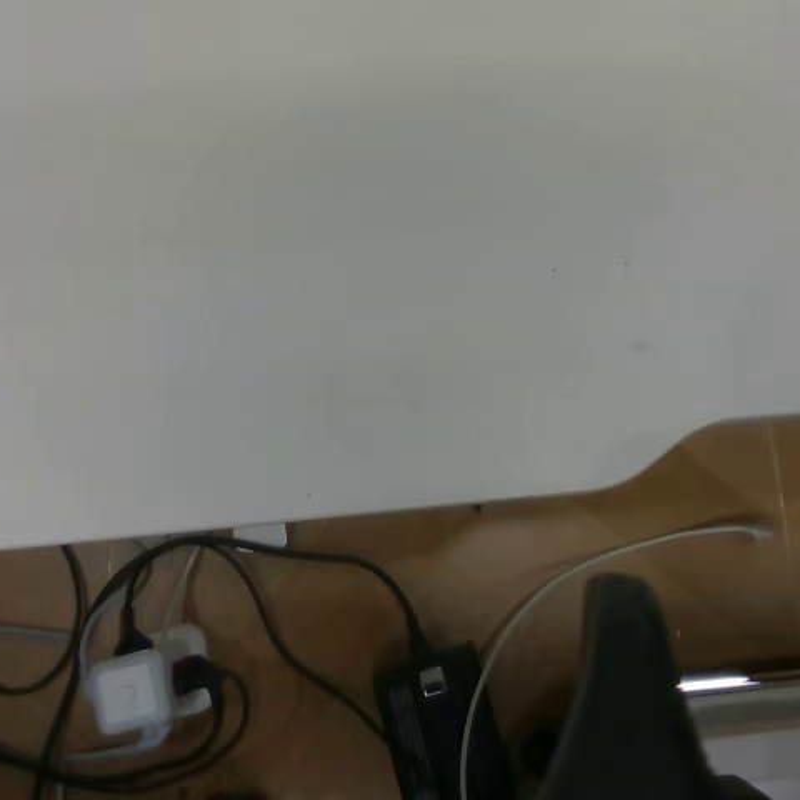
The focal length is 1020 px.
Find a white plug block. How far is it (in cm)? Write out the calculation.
Location: (129, 684)
Endpoints: (93, 700), (169, 684)
Apparent size = sqrt((169 - 93)^2 + (700 - 684)^2) = 78 px
Actual size ≈ 9.3 cm
Distance = focal length * actual size / apparent size = 1020 * 9.3 / 78 = 121.6 cm
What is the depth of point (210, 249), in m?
0.442
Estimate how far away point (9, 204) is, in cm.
44.2
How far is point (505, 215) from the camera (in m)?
0.446
